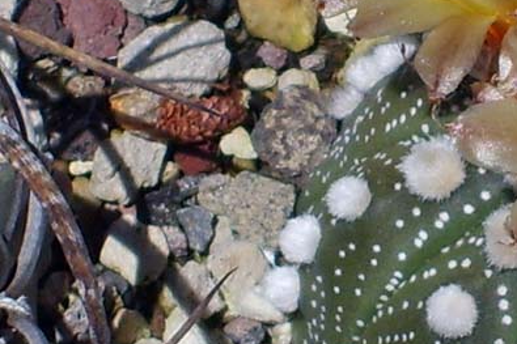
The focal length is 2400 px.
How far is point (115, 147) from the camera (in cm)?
36.4
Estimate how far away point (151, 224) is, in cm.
36.4
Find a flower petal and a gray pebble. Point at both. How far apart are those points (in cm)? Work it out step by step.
Flower petal: at (509, 139), depth ≈ 26.5 cm
Gray pebble: at (178, 55), depth ≈ 36.5 cm
Difference across the image ≈ 5.2 cm
Depth difference = 36.5 − 26.5 = 10.0 cm
Distance = √(difference across the image² + depth difference²) = √(5.2² + 10.0²) = 11.3 cm
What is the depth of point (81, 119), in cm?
36.6
